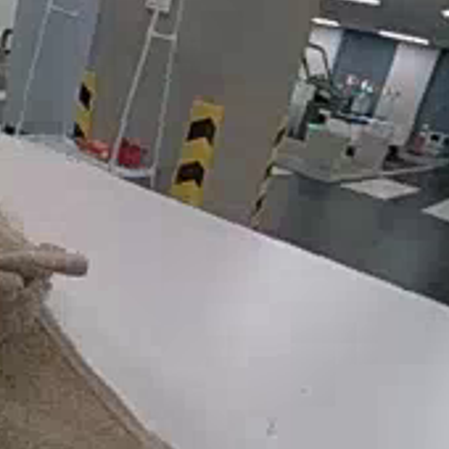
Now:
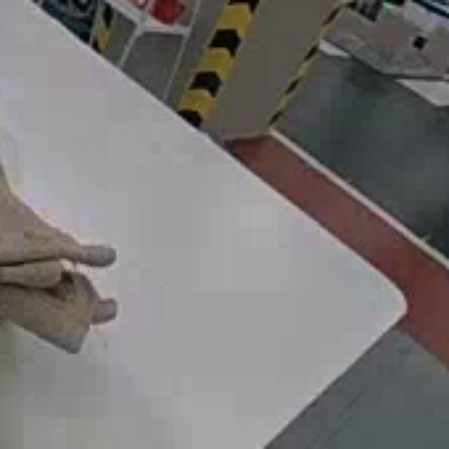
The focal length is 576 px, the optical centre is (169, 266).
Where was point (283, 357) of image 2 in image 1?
out of view
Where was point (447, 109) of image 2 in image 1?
[393, 201]
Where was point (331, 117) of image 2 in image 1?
[295, 228]
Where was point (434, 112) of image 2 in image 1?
[383, 205]
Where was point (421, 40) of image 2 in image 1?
[351, 148]
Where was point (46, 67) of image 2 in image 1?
[85, 195]
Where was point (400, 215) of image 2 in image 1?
hidden
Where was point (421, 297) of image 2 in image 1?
hidden
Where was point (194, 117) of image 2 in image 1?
hidden
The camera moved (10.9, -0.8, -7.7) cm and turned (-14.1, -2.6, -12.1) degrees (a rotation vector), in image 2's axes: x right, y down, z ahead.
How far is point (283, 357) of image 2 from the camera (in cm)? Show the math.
In image 1: out of view, so can't triangulate
Depth ~ 41.2 cm
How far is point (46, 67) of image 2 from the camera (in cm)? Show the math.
In image 1: (85, 195)
Lens distortion: small
Without the rotation = (85, 195) rotated by (14.1, 2.6, 12.1) degrees = (140, 31)
Shift in x = 140 - 46 = 94 px
Pixels from centre = 140 - 169 = -29 px
Depth = (focal length * move right - pixels from centre * move ahead) / shift = (576 * 10.9 - (-29) * (-7.7)) / 94 = (6278.4 - 223.3) / 94 = 6055.1 / 94 = 64.4 cm
